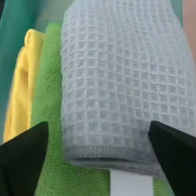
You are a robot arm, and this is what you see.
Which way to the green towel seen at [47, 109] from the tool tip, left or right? left
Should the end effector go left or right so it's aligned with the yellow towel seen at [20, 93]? left
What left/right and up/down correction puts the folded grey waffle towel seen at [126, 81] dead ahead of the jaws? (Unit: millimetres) right by 20 and up by 24
